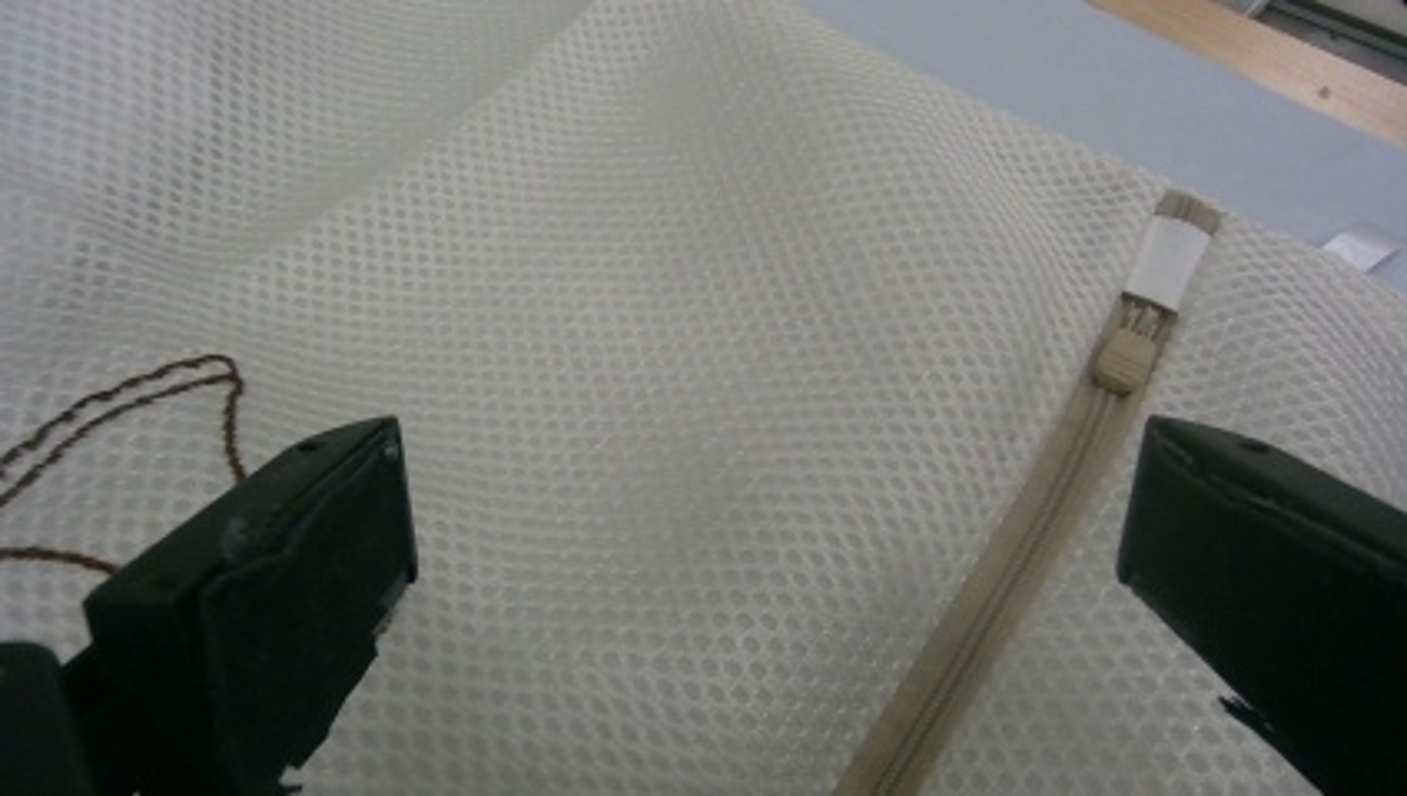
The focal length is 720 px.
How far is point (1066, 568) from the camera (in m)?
0.139
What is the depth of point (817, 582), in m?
0.137
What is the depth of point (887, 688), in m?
0.129
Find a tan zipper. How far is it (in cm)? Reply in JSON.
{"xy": [924, 708], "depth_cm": 12.7}
